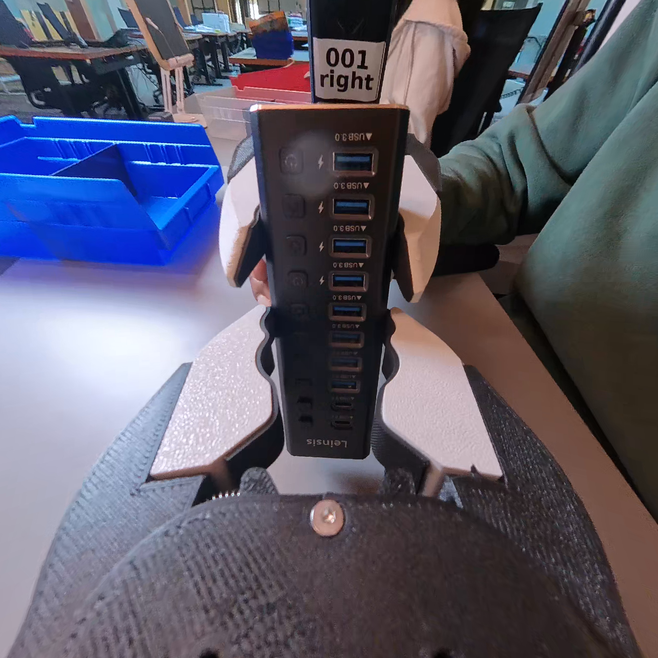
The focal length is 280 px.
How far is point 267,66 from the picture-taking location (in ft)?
7.159

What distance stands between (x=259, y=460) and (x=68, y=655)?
4.0 centimetres

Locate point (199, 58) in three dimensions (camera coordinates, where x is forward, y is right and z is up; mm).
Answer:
(4846, -2277, 4749)

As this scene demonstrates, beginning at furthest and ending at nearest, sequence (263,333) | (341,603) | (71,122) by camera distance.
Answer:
(71,122) → (263,333) → (341,603)

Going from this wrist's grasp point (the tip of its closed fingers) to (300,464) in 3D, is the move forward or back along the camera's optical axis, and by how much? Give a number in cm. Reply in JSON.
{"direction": "forward", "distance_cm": 4.6}

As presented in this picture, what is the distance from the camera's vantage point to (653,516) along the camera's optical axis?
176mm

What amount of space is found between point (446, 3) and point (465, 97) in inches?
9.68

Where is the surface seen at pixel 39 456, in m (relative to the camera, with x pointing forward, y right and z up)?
(0.188, -0.197, -0.087)

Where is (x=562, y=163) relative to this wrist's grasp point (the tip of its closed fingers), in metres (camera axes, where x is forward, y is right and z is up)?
(0.141, 0.242, 0.162)

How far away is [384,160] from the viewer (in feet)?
0.294

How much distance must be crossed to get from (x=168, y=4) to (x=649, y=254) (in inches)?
53.38

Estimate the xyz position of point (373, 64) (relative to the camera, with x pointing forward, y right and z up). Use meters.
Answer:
(0.156, 0.025, 0.149)

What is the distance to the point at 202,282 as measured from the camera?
319 millimetres

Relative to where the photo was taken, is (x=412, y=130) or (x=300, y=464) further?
(x=412, y=130)

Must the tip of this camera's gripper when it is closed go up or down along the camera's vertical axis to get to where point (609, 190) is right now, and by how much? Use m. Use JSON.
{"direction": "up", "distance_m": 0.101}

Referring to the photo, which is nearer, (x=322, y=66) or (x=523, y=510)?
(x=523, y=510)

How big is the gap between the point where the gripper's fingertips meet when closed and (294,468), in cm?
11.6

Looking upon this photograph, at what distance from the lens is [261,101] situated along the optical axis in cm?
77.5

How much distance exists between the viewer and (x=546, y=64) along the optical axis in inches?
26.28

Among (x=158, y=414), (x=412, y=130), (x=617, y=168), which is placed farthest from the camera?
(x=412, y=130)

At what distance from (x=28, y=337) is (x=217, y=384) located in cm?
30.2

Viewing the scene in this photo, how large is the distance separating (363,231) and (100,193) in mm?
295

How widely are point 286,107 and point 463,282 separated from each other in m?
0.305

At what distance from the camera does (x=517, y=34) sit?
31.09 inches

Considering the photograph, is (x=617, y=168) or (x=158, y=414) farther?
(x=617, y=168)

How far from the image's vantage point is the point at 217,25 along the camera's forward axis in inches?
191.84

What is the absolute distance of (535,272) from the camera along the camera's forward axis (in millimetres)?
275
